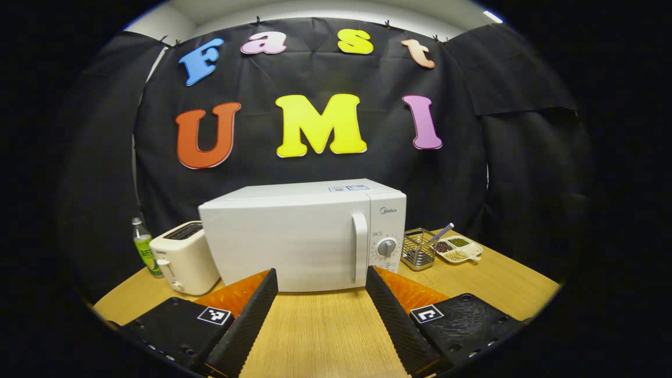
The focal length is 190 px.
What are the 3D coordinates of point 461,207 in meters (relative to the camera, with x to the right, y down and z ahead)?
(0.636, 0.107, 0.784)

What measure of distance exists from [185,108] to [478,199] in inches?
59.08

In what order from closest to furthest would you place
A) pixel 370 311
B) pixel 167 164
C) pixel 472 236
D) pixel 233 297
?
pixel 233 297 → pixel 370 311 → pixel 167 164 → pixel 472 236

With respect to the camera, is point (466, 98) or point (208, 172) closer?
point (208, 172)

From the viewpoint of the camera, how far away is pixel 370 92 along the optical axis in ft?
2.261

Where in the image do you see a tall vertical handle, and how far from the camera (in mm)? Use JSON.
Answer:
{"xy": [360, 248], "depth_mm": 313}

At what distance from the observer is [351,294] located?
1.048ft

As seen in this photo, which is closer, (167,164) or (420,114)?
(167,164)

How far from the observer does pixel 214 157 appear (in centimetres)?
58.2

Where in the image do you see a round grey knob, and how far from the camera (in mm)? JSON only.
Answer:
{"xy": [386, 247], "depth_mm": 327}

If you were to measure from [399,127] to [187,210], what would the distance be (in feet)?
3.064

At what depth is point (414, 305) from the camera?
7.8cm

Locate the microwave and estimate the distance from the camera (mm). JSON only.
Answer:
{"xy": [303, 240], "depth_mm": 309}

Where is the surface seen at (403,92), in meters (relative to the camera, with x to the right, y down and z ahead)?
(0.312, -0.492, 0.701)

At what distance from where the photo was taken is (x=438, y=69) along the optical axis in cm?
71.5

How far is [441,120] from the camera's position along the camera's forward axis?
730 mm

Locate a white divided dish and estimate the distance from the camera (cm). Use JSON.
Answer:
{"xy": [459, 249], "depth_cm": 44.6}

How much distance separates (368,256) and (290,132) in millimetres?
542

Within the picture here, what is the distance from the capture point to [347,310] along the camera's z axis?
0.269 meters

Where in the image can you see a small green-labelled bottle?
(143, 247)

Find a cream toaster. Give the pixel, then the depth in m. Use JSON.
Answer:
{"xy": [185, 263], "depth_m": 0.254}

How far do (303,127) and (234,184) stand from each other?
0.348m

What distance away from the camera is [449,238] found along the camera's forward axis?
0.532 metres
